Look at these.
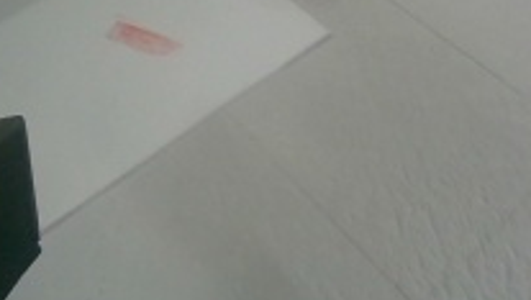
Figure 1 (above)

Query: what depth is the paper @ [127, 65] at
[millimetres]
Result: roughly 232 millimetres
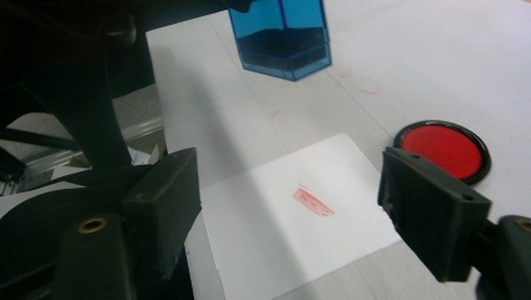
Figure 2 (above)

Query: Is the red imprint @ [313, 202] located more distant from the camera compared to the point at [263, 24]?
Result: yes
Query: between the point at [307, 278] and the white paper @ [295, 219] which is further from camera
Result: the white paper @ [295, 219]
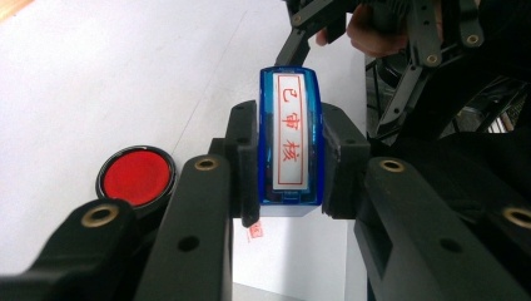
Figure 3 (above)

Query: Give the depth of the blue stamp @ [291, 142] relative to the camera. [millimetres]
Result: roughly 100 millimetres
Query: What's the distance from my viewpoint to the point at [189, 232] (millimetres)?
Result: roughly 56 millimetres
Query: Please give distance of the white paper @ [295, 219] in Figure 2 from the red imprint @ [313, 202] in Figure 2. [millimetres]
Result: roughly 20 millimetres
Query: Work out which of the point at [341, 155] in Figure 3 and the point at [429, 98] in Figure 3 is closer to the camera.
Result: the point at [341, 155] in Figure 3
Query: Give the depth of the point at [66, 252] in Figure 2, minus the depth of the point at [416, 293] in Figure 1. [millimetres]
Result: -125 millimetres
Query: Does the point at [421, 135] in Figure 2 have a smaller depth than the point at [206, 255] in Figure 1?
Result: no
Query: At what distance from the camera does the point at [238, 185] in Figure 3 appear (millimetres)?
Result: roughly 89 millimetres
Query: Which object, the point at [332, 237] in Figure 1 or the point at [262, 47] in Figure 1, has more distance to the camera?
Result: the point at [262, 47] in Figure 1
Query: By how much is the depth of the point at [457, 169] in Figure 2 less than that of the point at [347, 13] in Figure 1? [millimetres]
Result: 38 millimetres
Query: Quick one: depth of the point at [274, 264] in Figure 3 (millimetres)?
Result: roughly 224 millimetres
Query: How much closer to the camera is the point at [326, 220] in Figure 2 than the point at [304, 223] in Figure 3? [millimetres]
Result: 41 millimetres
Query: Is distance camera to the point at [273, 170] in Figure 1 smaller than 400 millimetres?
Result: yes
